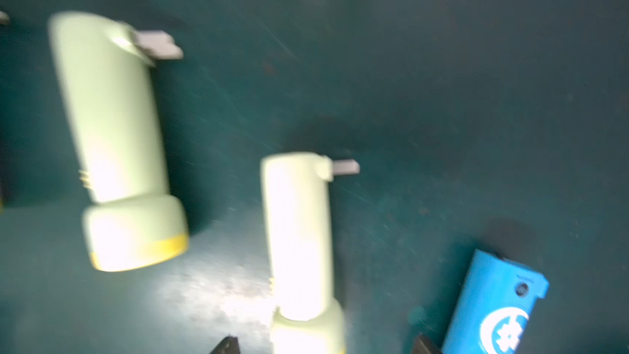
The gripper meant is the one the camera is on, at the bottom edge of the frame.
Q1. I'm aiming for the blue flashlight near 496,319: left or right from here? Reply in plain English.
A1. To center on the blue flashlight near 496,319, the arm must translate right.

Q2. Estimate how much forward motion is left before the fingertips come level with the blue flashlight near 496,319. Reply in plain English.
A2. The blue flashlight near 496,319 lies ahead of the gripper tips, along the gripper axis, by 4.3 cm.

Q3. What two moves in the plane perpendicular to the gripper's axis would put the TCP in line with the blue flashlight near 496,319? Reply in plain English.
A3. To line the gripper up with the blue flashlight near 496,319 in its own frame, it should move 10.4 cm right and 3.1 cm down.

